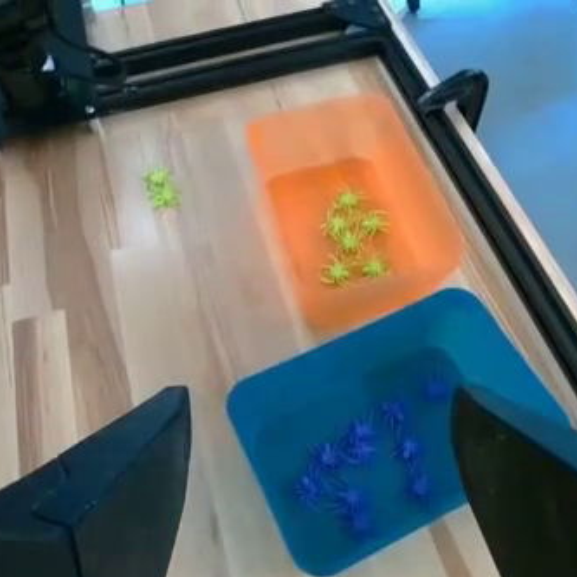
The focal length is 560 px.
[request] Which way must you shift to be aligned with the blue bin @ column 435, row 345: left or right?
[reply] right
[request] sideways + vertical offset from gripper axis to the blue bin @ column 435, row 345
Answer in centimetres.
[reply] right 11.1; down 12.1
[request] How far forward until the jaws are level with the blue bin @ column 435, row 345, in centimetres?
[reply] 29.9
